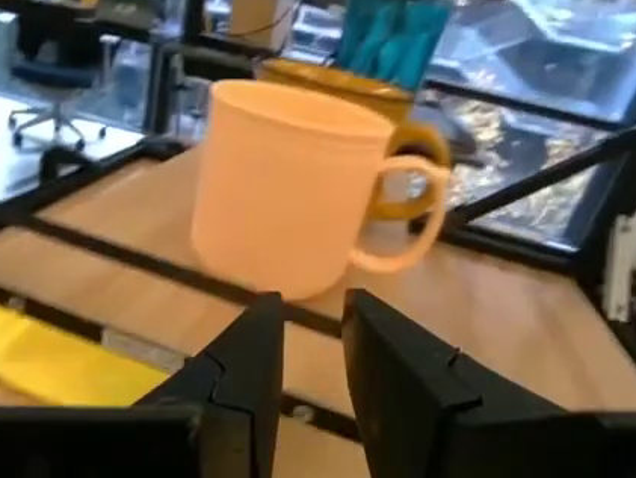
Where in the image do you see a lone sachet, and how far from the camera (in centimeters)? I can't tell, because I don't see any lone sachet.
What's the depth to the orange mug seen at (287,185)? The orange mug seen at (287,185) appears at a camera distance of 20.6 centimeters.
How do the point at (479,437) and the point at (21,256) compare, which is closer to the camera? Of the point at (479,437) and the point at (21,256), the shallower in depth is the point at (479,437).
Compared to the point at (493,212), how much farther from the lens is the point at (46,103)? Relative to the point at (493,212), the point at (46,103) is further back by 191.3 centimeters.
